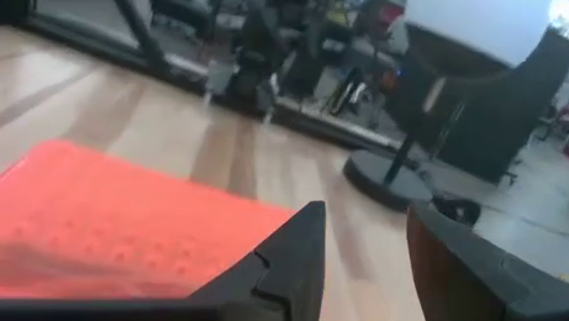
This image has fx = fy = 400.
what depth is the spot at (274, 251) at
=> 7.7 centimetres
Which is farther away in this picture, the spot at (478, 273) or the spot at (472, 150)?
=> The spot at (472, 150)
What distance is there between the spot at (478, 273) and the spot at (315, 29)?
=> 47.5 centimetres
depth of the spot at (449, 312)
=> 7.6 centimetres
